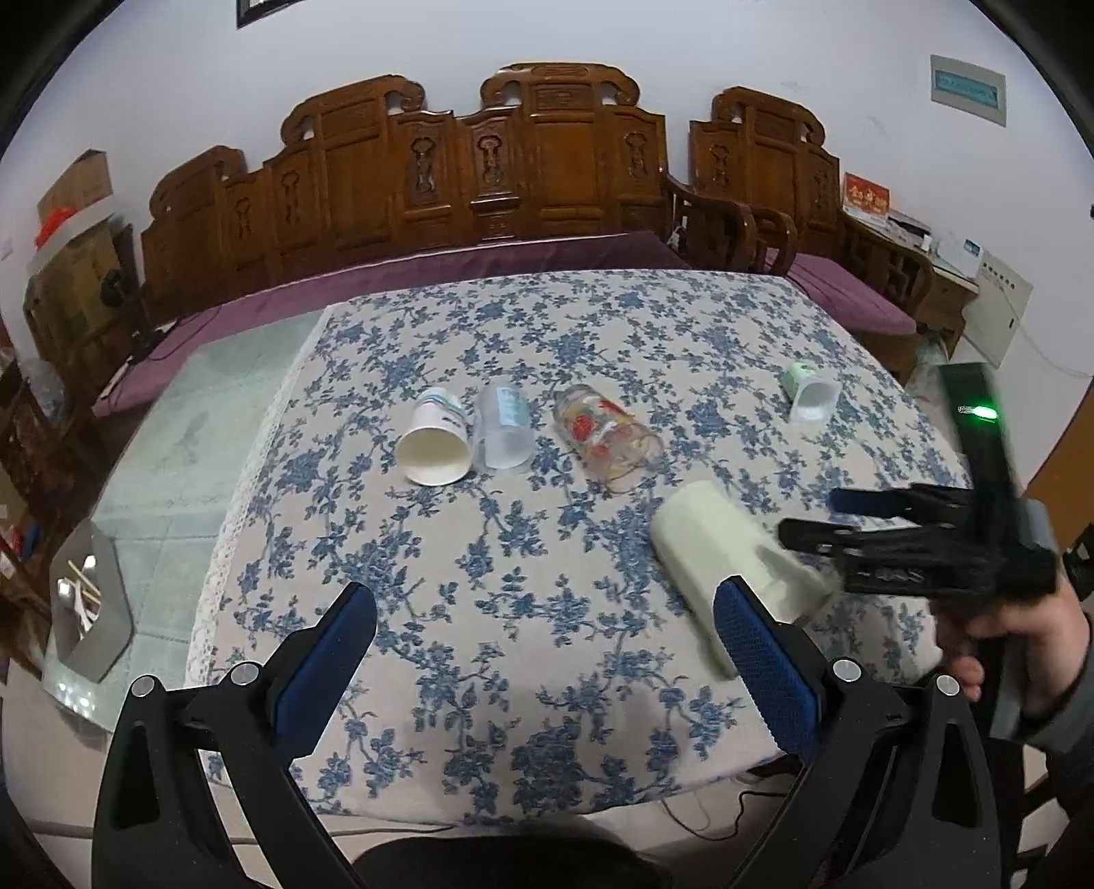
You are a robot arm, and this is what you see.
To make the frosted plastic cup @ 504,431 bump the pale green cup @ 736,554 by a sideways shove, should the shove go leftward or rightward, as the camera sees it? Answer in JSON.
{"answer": "rightward"}
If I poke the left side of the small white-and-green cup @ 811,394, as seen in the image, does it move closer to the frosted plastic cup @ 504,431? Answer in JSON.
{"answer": "no"}
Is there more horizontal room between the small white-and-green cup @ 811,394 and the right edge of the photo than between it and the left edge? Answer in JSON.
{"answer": "no"}
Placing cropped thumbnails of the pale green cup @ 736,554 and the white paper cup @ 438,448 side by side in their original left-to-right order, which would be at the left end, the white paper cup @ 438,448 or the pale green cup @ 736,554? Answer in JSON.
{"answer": "the white paper cup"}
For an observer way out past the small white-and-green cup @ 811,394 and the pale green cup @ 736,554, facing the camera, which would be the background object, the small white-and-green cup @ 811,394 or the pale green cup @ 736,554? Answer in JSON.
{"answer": "the pale green cup"}
